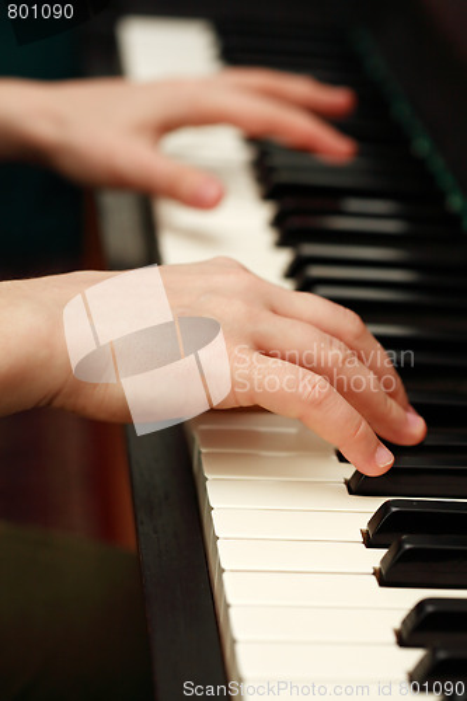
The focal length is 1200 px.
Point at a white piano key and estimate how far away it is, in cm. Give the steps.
Position in the image: (324, 661)
Edge pixels: (237, 659), (415, 662)
Size in the image = √((415 − 237)² + (662 − 659)²) = 178 px
Physical size ≈ 5.1 cm
Distance from the camera = focal length × physical size / size in the image = 1200 × 5.1 / 178 = 34.4 cm
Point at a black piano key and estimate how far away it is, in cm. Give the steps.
Position in the image: (361, 230)
Edge pixels: (279, 229), (462, 233)
Size in the image = √((462 − 279)² + (233 − 229)²) = 183 px
Physical size ≈ 7.8 cm
Distance from the camera = focal length × physical size / size in the image = 1200 × 7.8 / 183 = 51.1 cm
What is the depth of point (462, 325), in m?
0.468
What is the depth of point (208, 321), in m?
0.405
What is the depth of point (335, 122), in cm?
59.5
